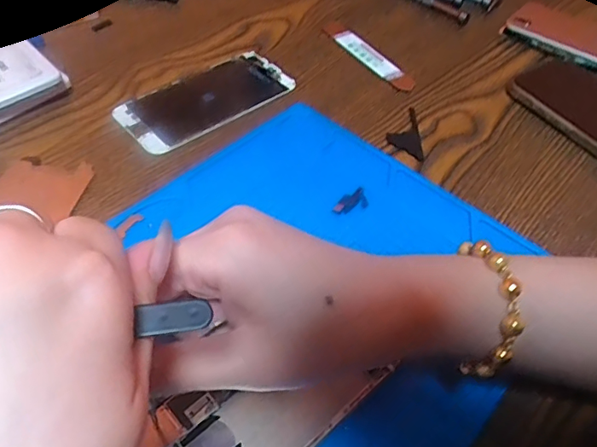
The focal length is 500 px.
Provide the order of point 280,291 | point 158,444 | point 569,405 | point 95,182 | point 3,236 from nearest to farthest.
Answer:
point 3,236 < point 280,291 < point 158,444 < point 569,405 < point 95,182

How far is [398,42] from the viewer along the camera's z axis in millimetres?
464

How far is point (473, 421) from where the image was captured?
243 mm

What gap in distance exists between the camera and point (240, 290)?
6.71 inches

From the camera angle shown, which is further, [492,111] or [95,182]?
[492,111]

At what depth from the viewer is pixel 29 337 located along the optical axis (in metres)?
0.10

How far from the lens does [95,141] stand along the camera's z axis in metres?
0.35

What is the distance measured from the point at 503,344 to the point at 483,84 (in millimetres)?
298

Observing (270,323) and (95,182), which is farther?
(95,182)

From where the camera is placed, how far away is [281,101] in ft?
1.30

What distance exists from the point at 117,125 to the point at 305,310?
0.25 metres

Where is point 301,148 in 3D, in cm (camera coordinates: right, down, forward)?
(0.2, -5.3, 35.6)

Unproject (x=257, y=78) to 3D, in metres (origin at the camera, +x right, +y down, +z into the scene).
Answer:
(-0.034, -0.118, 0.411)

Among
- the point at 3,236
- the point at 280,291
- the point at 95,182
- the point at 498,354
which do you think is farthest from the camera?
the point at 95,182

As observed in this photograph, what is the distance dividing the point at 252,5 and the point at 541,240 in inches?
13.71

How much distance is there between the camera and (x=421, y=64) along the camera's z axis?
441 mm

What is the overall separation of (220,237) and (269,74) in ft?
0.90

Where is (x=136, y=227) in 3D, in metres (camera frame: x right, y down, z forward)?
(-0.099, 0.002, 0.305)

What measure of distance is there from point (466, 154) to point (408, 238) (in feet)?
0.31

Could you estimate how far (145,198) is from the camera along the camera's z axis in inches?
12.69

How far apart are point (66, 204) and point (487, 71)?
1.165ft

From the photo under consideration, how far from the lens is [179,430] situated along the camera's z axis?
0.743 ft

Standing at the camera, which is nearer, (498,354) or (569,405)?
(498,354)
